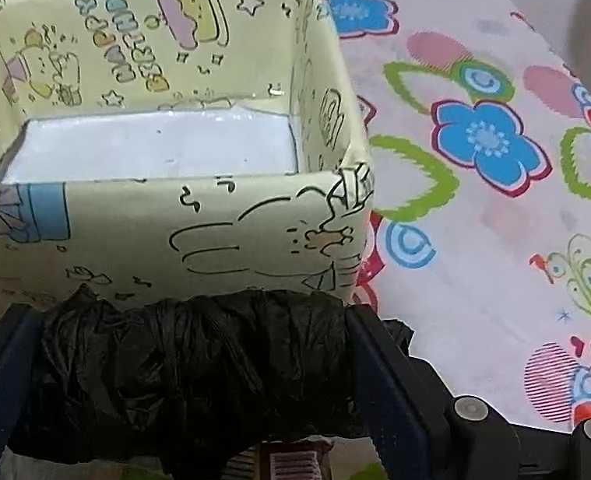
Q: Of the two, the spot at pixel (36, 179) and the yellow cartoon-printed box at (115, 215), which one is farther back?
A. the yellow cartoon-printed box at (115, 215) B. the spot at pixel (36, 179)
A: B
Q: Does the camera see the spot at pixel (409, 473) at a greater distance than the spot at pixel (43, 173)?
A. No B. Yes
A: A
Q: does the spot at pixel (331, 230) exceed 0.096 meters in distance from the camera
A. No B. Yes
A: B
Q: how far is the spot at pixel (36, 179) from the yellow cartoon-printed box at (115, 215) in real life
A. 0.559 meters B. 0.239 meters C. 0.156 meters D. 0.365 meters
A: C
Q: Work out how far the spot at pixel (156, 49) is from the camera's viewpoint.
A. 0.232 meters B. 0.114 meters
A: A
